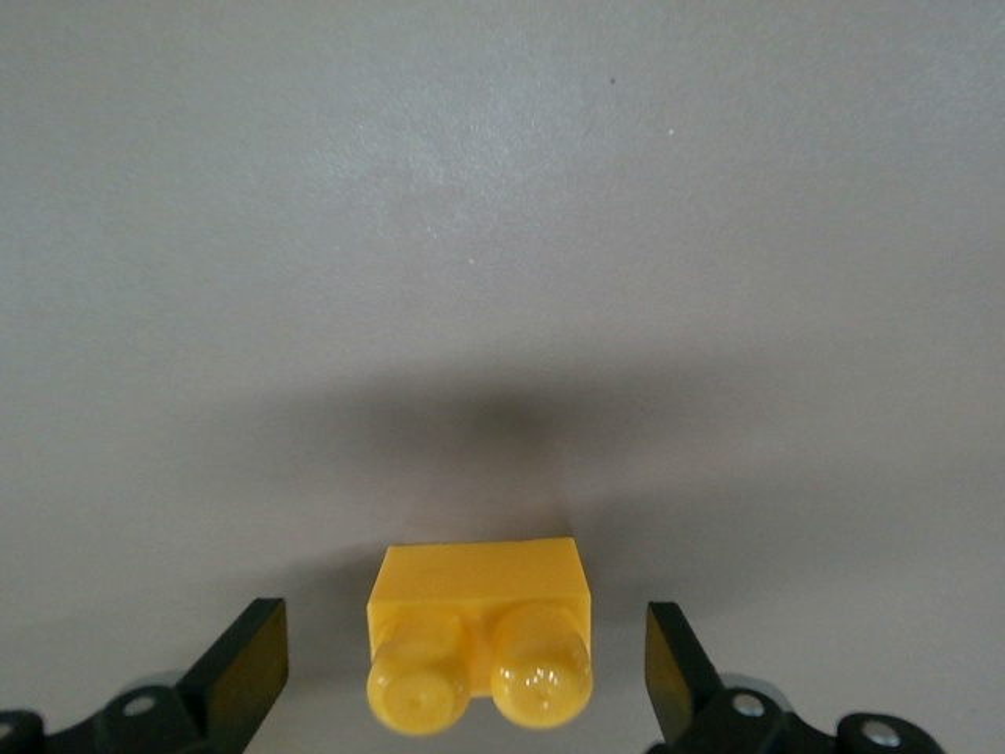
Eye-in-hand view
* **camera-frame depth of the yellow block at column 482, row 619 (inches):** 7
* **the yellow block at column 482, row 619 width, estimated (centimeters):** 6
